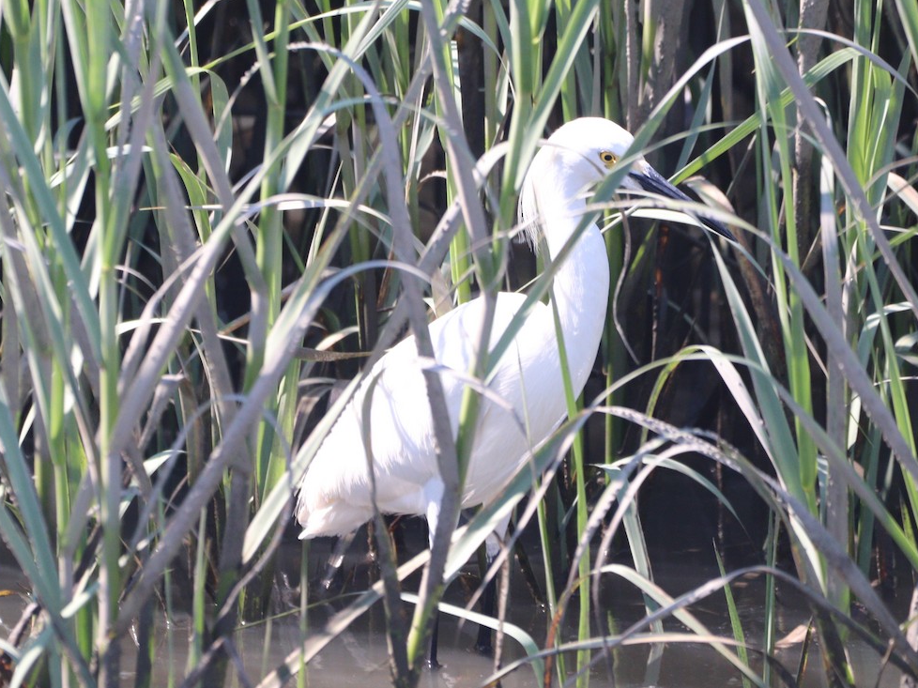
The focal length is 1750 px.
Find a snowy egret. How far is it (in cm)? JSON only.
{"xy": [509, 375], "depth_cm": 117.3}
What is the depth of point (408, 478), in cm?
119.4
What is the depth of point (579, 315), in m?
1.153
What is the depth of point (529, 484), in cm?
81.8
